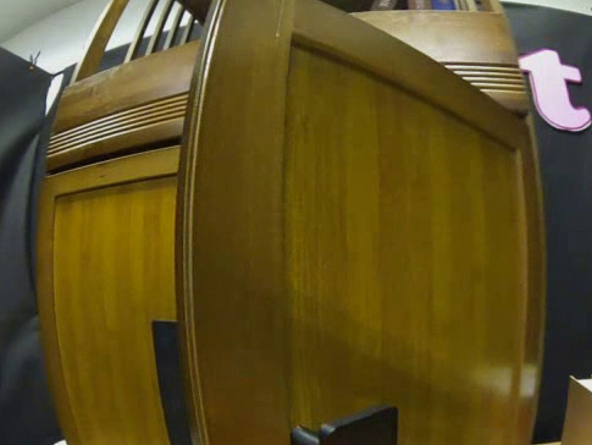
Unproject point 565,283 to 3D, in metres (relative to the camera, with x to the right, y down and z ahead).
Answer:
(0.616, 0.135, 0.730)

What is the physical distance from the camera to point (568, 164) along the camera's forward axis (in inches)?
30.50

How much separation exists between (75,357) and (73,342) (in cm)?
2.2

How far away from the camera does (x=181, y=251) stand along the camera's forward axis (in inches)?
5.48

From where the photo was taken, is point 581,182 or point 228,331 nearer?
point 228,331

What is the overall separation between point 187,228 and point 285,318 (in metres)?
0.06

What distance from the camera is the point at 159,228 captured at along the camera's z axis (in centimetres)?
39.1

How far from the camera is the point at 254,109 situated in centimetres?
16.2

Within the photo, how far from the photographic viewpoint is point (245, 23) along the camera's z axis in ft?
0.53

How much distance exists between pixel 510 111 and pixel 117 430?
589 mm

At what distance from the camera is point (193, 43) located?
1.389ft

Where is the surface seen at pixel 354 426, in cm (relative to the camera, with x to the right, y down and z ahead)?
(1.7, 7.3, 10.7)

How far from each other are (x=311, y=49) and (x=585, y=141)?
36.46 inches

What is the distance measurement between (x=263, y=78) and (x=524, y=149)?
0.836 feet

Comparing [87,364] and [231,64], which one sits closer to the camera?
[231,64]

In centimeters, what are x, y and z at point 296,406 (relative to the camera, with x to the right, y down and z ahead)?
(-0.2, 8.7, 14.7)

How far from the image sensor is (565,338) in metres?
0.70

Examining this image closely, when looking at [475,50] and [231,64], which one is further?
[475,50]

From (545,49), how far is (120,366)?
4.029ft

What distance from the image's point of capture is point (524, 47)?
84.9 centimetres

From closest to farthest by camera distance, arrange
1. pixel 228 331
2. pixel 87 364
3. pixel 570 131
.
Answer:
pixel 228 331
pixel 87 364
pixel 570 131

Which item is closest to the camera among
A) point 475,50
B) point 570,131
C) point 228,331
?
point 228,331

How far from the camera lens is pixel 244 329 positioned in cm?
14.4
